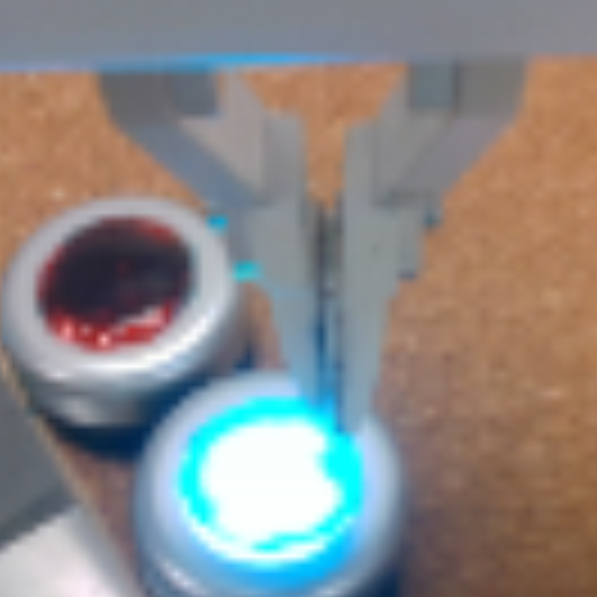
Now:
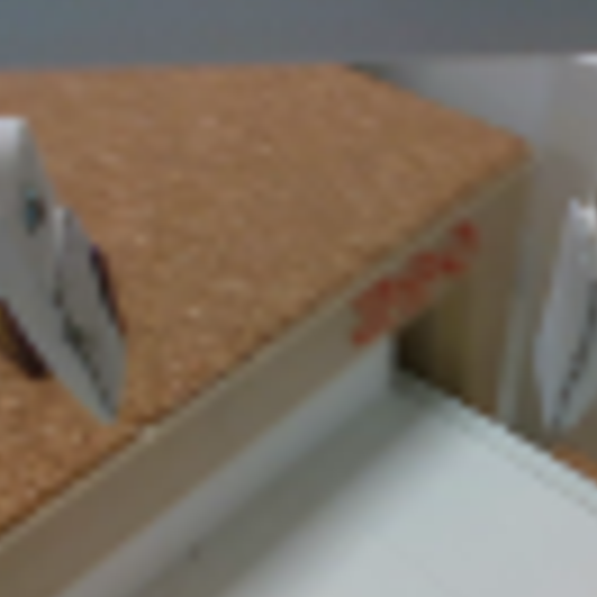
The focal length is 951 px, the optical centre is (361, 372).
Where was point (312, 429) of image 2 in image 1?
out of view
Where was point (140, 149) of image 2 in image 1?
out of view
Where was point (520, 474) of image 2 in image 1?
out of view
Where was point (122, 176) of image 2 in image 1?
out of view
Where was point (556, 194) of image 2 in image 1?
out of view
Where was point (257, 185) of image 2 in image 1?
out of view
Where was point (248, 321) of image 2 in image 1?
out of view
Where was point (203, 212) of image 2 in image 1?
out of view
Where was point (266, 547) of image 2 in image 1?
out of view
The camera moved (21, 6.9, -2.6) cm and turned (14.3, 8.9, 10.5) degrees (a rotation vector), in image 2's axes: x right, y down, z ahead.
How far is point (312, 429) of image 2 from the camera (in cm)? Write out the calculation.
Same point in image 1: out of view, so can't triangulate
Estimated depth ≈ 42.7 cm
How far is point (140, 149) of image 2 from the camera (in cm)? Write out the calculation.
Same point in image 1: out of view, so can't triangulate
Estimated depth ≈ 41.2 cm
